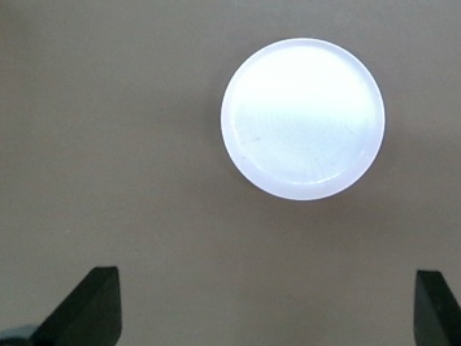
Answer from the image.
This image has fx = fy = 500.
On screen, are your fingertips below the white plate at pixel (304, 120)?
Yes.
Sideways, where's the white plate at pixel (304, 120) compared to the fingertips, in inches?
I'd say 0.5 inches right.
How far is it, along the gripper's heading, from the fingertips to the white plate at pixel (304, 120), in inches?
About 16.5 inches along the axis.
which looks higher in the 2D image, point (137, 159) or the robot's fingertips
Point (137, 159) is higher in the 2D image.
